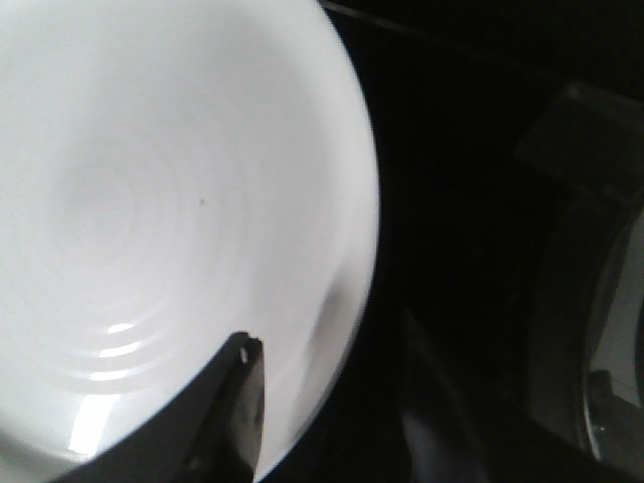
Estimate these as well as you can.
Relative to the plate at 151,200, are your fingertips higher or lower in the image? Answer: lower
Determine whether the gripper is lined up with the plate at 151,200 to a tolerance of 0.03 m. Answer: no
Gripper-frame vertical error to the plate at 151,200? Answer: up: 0.025 m
